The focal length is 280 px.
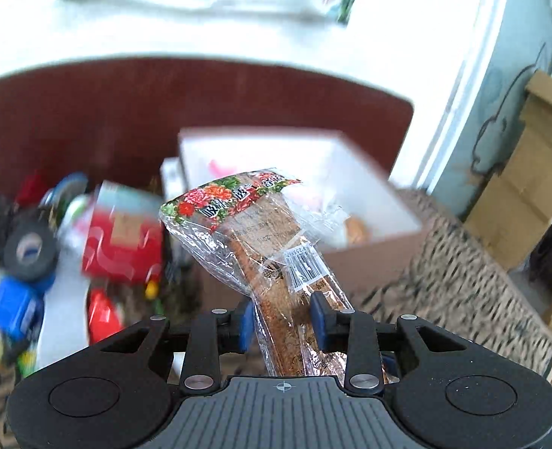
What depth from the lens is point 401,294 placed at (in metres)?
0.399

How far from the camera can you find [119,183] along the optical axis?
0.413m

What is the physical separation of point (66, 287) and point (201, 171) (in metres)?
0.278

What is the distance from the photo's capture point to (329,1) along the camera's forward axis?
0.320 m

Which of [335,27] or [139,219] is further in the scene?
[335,27]

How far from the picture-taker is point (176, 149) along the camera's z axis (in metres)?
0.423

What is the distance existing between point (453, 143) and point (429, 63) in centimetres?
28.5

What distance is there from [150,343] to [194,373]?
0.071 feet

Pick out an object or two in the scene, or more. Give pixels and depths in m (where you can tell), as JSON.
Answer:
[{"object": "open cardboard box", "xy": [365, 263], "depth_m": 0.327}, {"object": "leopard-patterned cover", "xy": [459, 297], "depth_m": 0.421}, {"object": "red carton", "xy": [123, 248], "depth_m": 0.309}, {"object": "brown board", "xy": [119, 104], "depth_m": 0.337}, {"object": "black tape roll", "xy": [31, 251]}]

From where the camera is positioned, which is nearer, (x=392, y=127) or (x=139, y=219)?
(x=139, y=219)

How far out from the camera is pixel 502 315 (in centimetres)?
39.5

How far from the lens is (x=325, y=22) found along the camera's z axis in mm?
399

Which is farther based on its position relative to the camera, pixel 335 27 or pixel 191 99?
pixel 335 27

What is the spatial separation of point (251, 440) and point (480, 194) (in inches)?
57.88

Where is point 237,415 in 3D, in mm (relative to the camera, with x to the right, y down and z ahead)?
(-8, 39, 48)

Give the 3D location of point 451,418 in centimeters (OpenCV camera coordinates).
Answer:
(3.6, 4.0, 4.0)

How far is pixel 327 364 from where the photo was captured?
13.2 cm

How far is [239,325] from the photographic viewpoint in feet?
0.320
